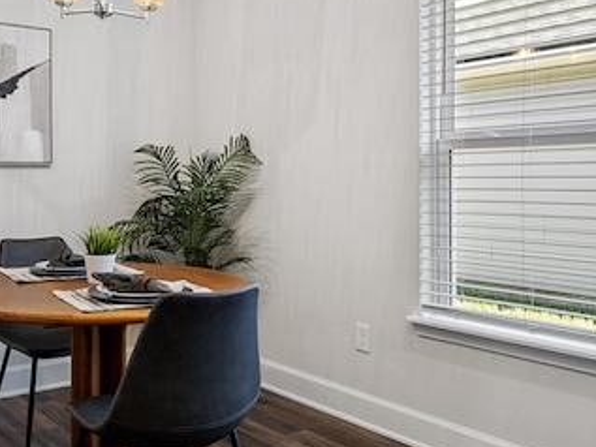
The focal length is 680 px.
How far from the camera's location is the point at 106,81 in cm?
370

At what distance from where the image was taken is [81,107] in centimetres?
360

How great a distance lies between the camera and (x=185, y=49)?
4077 mm

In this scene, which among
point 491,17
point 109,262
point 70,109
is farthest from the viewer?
point 70,109

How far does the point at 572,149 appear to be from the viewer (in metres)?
2.62

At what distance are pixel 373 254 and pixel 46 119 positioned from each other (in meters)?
1.79

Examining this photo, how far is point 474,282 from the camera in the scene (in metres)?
2.92

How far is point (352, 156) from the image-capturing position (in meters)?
3.28

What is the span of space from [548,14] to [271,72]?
4.73ft

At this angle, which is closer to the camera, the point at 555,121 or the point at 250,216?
the point at 555,121

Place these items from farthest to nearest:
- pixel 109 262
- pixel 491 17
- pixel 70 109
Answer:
pixel 70 109 > pixel 491 17 > pixel 109 262

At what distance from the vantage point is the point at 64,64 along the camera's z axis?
11.5ft

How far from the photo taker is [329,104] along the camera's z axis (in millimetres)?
3362

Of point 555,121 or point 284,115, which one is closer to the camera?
point 555,121

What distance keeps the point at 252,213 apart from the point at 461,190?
49.5 inches

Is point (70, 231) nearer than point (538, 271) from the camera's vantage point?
No

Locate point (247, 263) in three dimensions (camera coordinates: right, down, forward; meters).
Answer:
(-0.30, 0.23, 3.89)

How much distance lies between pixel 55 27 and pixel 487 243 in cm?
237

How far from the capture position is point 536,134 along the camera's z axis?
8.83 feet

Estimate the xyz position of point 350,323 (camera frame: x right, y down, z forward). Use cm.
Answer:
(23, 47, 333)

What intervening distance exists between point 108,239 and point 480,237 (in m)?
1.48

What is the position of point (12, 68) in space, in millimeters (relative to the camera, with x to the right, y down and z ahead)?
(-1444, -788, 3258)

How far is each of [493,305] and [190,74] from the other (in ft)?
7.37
